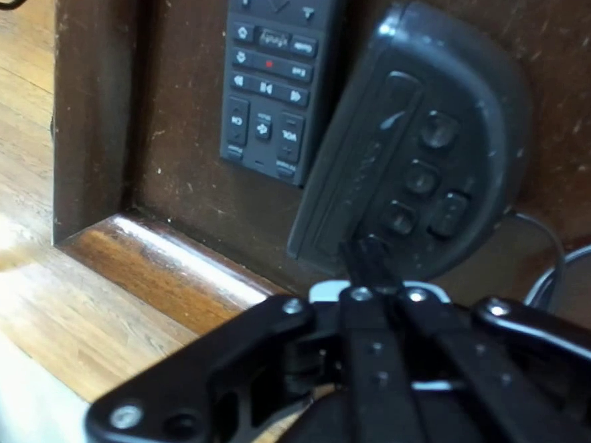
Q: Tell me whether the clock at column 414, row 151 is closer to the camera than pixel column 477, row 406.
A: No
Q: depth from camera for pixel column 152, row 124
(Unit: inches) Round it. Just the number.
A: 10
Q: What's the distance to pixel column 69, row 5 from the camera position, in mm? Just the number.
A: 207
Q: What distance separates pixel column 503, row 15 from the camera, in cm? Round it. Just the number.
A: 16
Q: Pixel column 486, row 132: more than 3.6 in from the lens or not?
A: Yes
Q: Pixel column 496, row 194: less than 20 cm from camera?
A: Yes
